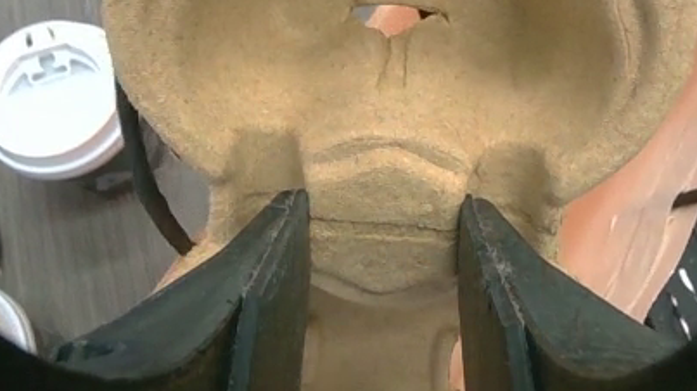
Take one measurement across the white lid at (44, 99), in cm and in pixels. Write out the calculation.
True size ≈ 8.7 cm
Edge pixels: (35, 24), (55, 178)
Size in the image = sqrt((55 - 35)^2 + (178 - 24)^2) = 155 px
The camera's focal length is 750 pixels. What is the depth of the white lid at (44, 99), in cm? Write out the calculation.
Depth = focal length * true size / size in the image = 750 * 8.7 / 155 = 42.1 cm
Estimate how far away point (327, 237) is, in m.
0.147
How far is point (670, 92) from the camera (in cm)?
13.1
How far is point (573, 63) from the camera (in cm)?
14.5
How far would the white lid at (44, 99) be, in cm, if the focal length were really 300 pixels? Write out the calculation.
Depth = focal length * true size / size in the image = 300 * 8.7 / 155 = 16.8 cm
